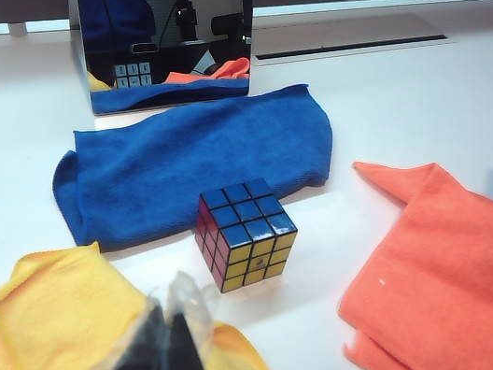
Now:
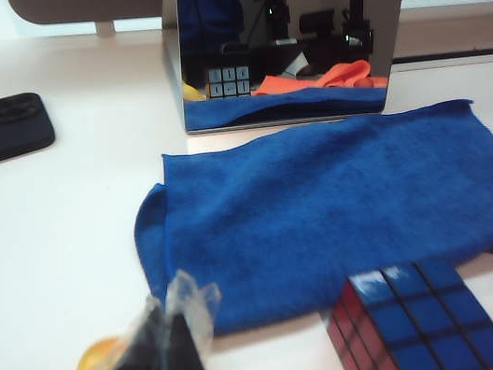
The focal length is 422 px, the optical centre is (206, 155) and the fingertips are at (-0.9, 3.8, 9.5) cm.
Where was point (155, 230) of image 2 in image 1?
[70, 185]
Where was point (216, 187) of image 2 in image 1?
[117, 152]
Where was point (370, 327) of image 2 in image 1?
[212, 221]
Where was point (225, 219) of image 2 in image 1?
[124, 172]
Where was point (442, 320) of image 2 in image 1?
[254, 212]
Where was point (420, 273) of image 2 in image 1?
[246, 188]
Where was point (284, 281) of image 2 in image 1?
[166, 210]
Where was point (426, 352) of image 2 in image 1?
[242, 228]
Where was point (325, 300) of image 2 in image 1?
[193, 219]
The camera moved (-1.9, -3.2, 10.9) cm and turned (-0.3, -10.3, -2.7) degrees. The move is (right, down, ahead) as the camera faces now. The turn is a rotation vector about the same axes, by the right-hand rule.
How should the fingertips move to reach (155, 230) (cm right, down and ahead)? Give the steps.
In image 1: (70, 185)
Lens distortion: small
Corrected for the turn = (70, 185) rotated by (0.3, 10.3, 2.7) degrees = (149, 177)
Disparity in y = 177 - 230 = -53 px
Pixels from centre = 177 - 155 = 22 px
Depth = (focal length × move down - pixels from centre × move ahead) / disparity = (422 × (-3.2) - 22 × 10.9) / (-53) = (-1350.4 - 239.8) / (-53) = -1590.2 / (-53) = 30.0 cm
Right of the camera = (x - centre x) × depth / focal length = (155 - 206) × 30.0 / 422 = -3.6 cm
Down from the camera = (y - centre y) × depth / focal length = (230 - 155) × 30.0 / 422 = 5.3 cm
Offset = (right, down, depth) - fingertips = (-3.6, 5.3, 30.0) - (-0.9, 3.8, 9.5) = (-2.7, 1.5, 20.5) cm
If I closed now, would that point be between the fingertips? no
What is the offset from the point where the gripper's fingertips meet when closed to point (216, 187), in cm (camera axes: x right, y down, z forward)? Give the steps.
In image 1: (117, 152)
Lens distortion: small
Corrected for the turn = (117, 152) rotated by (0.3, 10.3, 2.7) degrees = (194, 148)
Disparity in y = 148 - 187 = -39 px
Pixels from centre = 148 - 155 = -7 px
Depth = (focal length × move down - pixels from centre × move ahead) / disparity = (422 × (-3.2) - (-7) × 10.9) / (-39) = (-1350.4 - (-76.3)) / (-39) = -1274.1 / (-39) = 32.7 cm
Right of the camera = (x - centre x) × depth / focal length = (216 - 206) × 32.7 / 422 = 0.8 cm
Down from the camera = (y - centre y) × depth / focal length = (187 - 155) × 32.7 / 422 = 2.5 cm
Offset = (right, down, depth) - fingertips = (0.8, 2.5, 32.7) - (-0.9, 3.8, 9.5) = (1.7, -1.3, 23.2) cm
If I closed now, would that point be between the fingertips? no
